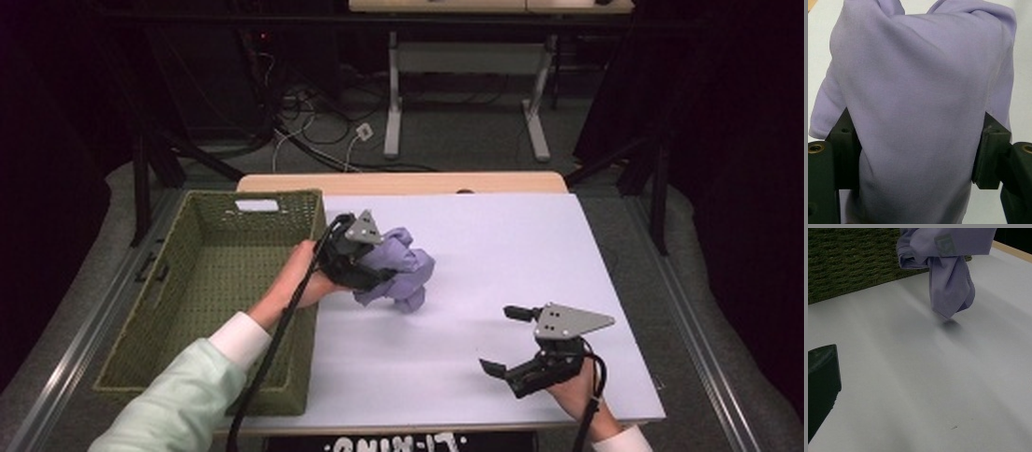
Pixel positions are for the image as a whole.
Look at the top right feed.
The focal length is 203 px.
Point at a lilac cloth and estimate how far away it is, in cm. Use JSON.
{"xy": [918, 93], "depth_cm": 6.9}
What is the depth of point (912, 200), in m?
0.08
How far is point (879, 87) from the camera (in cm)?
7.1
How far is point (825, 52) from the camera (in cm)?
31.7
